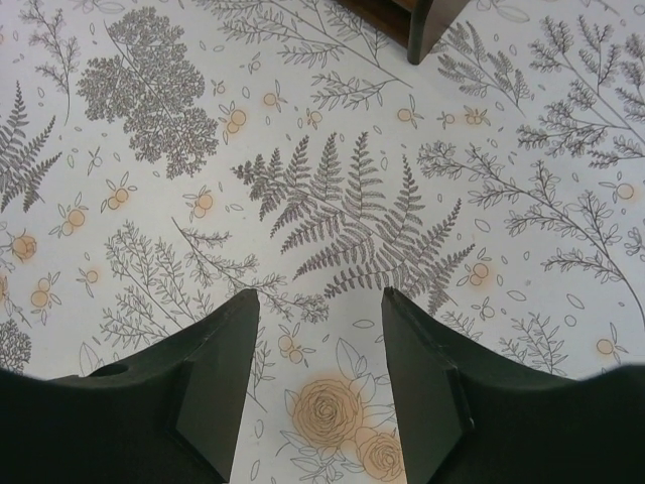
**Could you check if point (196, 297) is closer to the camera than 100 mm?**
No.

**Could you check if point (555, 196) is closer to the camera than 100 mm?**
No.

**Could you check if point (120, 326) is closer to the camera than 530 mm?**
Yes.

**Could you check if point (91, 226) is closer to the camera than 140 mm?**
No.

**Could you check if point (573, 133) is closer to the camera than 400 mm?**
Yes.

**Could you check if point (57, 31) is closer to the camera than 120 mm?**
No.

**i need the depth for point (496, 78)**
242 mm.

